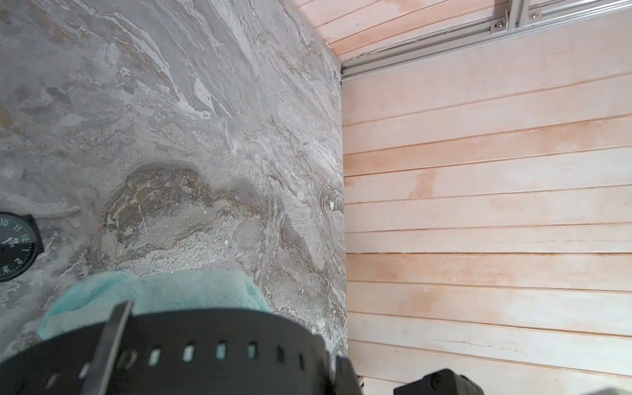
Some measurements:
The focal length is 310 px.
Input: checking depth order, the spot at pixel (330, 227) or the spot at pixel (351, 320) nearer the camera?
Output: The spot at pixel (330, 227)
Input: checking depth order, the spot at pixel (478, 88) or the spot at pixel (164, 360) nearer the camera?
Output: The spot at pixel (164, 360)
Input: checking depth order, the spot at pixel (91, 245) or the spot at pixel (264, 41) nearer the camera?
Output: The spot at pixel (91, 245)
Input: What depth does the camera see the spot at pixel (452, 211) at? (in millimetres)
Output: 667 mm
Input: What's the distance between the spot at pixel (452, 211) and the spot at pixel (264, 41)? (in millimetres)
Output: 492 mm
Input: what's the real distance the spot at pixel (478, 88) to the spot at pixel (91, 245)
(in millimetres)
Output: 707 mm
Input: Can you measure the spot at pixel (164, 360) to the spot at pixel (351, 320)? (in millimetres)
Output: 736 mm
